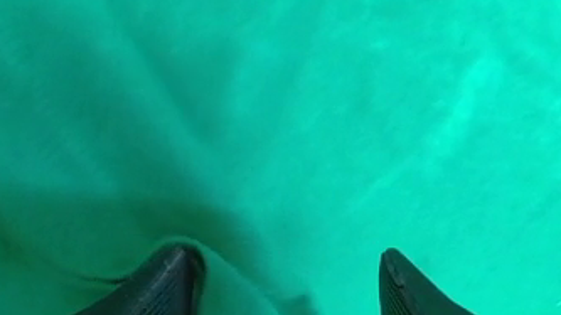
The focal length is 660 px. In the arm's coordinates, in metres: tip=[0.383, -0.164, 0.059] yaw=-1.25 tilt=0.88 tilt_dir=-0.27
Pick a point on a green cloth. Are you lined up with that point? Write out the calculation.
Green cloth: at (501, 26)
Going straight down, the gripper lands at: (213, 232)
Gap right in the image ≈ 0.113 m
Gap up in the image ≈ 0.056 m
Image right, in the arm's axes = (cos(yaw), sin(yaw)) = (cos(-1.25), sin(-1.25)) = (0.315, -0.949)
Image up, in the arm's axes = (-sin(yaw), cos(yaw)) = (0.949, 0.315)
Move = gap right × image right + gap up × image up = 0.113 × (0.315, -0.949) + 0.056 × (0.949, 0.315) = (0.089, -0.090) m
New position = tip + move = (0.383, -0.164) + (0.089, -0.090) = (0.472, -0.254) m
Distance to move = √(0.089² + (-0.090)²) = 0.127 m
Lined up (within 0.02 m)? 0.127 ≥ 0.02, so no
